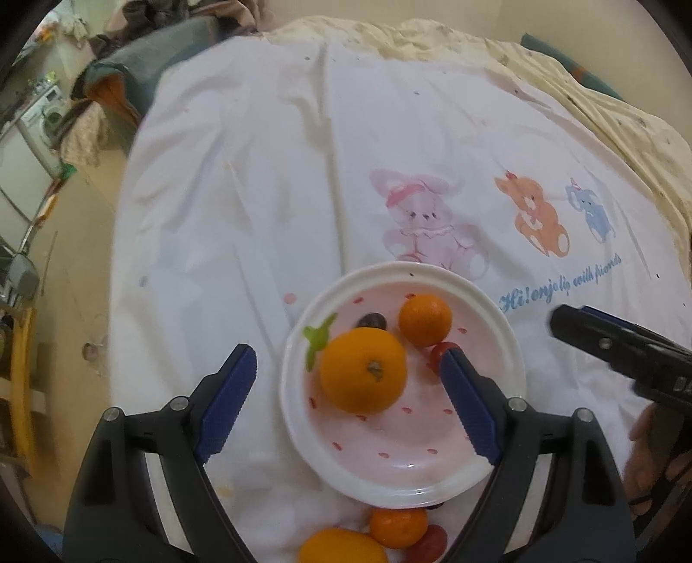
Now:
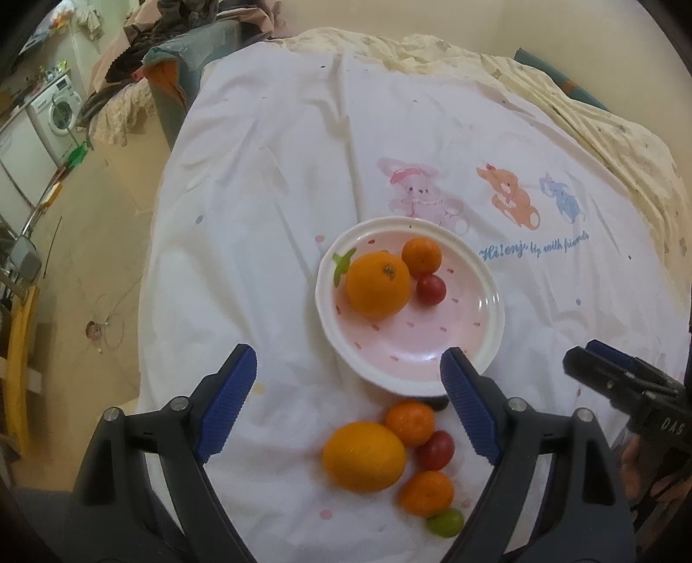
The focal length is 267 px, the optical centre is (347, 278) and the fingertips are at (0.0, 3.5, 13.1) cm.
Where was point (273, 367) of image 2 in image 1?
[237, 469]
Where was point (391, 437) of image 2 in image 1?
[374, 545]
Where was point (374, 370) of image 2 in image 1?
[357, 479]
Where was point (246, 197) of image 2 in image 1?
[201, 242]
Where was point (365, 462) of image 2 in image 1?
out of view
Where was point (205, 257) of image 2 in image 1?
[152, 330]
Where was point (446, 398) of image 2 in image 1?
[440, 503]
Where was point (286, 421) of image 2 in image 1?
[258, 524]
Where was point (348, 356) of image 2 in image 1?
[323, 468]
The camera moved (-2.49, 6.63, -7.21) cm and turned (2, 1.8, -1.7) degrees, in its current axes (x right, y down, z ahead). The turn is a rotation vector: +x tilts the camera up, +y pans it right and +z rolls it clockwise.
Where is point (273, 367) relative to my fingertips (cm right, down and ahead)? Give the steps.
Same point in image 1: (237, 469)
Lens distortion: too large to triangulate
Depth: about 21.0 cm
Right of the camera: about -6.3 cm
Down from the camera: about 7.5 cm
From the fingertips = (right, down, depth) - fingertips = (-6.3, 7.5, 21.0) - (0.0, 3.5, 13.1) = (-6.3, 4.0, 7.9) cm
Between the fingers? no
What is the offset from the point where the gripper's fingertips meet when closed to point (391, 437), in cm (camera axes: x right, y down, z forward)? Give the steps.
Same point in image 1: (374, 545)
Lens distortion: too large to triangulate
Depth: about 17.0 cm
Right of the camera: about 3.2 cm
Down from the camera: about 11.7 cm
From the fingertips = (right, down, depth) - fingertips = (3.2, 11.7, 17.0) - (0.0, 3.5, 13.1) = (3.2, 8.2, 3.9) cm
Between the fingers? no
